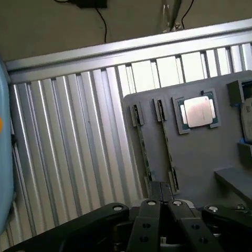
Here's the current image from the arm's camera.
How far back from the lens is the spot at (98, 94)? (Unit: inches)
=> 13.0 inches
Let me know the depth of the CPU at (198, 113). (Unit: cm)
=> 29.8 centimeters
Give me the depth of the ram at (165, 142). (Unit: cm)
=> 31.7 centimeters
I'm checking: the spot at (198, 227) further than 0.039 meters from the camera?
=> Yes
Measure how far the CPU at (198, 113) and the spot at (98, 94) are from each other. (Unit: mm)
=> 157 millimeters
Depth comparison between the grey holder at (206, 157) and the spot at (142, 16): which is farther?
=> The spot at (142, 16)
